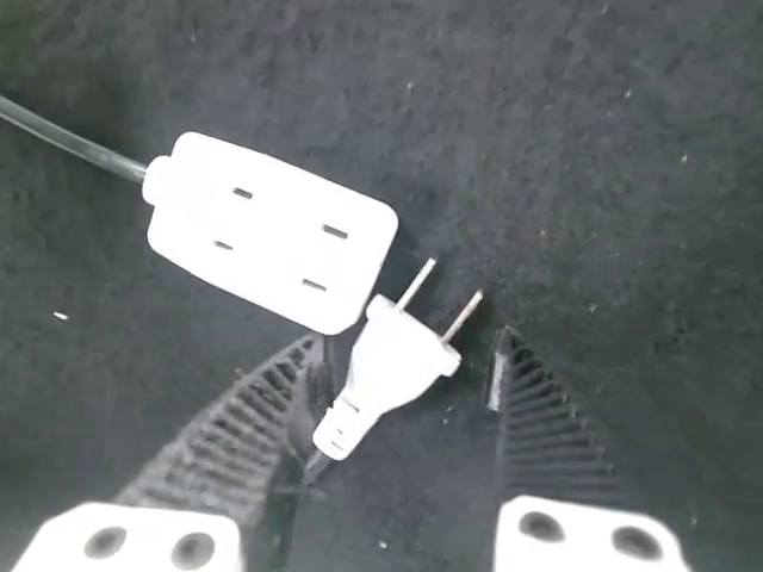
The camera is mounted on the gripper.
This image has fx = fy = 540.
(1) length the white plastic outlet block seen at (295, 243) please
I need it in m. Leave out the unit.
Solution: 0.059
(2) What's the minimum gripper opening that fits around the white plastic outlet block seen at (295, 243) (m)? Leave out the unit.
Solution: 0.032
